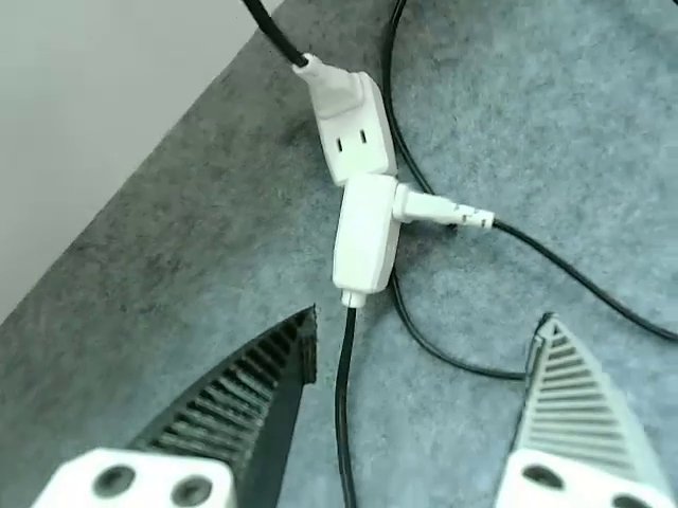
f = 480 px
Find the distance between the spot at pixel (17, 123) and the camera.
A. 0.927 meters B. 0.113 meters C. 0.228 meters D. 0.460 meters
C
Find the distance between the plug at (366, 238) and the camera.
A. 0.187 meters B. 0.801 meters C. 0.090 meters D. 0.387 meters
A
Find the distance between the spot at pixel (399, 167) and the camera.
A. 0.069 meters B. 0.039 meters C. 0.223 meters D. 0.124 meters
C
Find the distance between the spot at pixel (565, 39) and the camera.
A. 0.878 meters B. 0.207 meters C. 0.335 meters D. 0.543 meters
B
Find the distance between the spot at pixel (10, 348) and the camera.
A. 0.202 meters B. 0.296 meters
B
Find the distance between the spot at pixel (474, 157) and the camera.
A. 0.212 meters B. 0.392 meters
A
